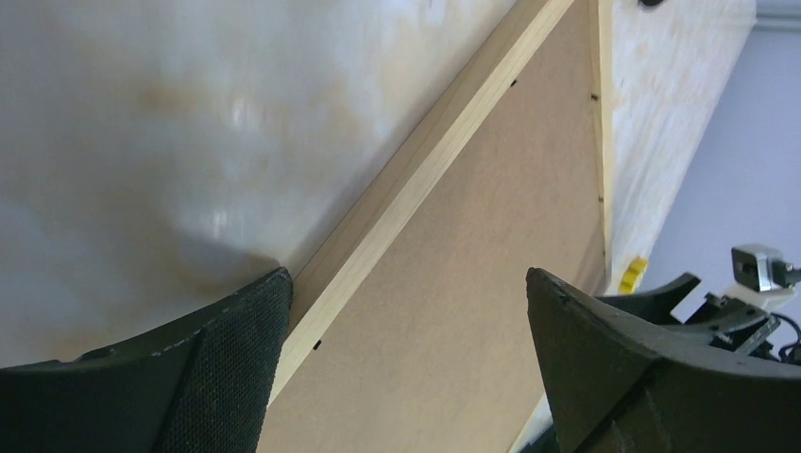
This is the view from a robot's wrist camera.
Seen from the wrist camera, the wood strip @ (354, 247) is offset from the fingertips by 2 cm to the left.
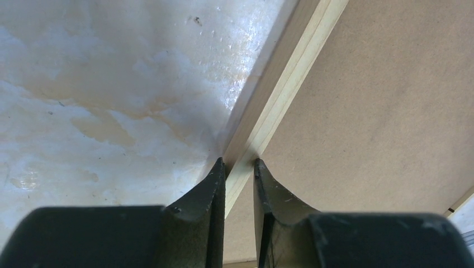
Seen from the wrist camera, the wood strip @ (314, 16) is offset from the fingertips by 3 cm to the right.
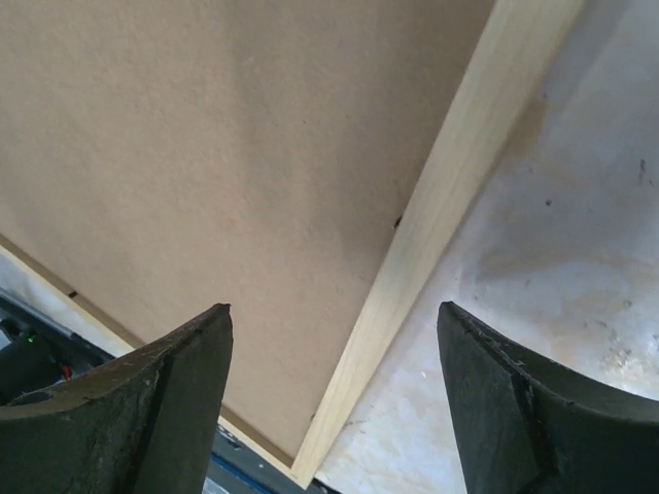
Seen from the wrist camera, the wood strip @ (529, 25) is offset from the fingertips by 5 cm to the right.
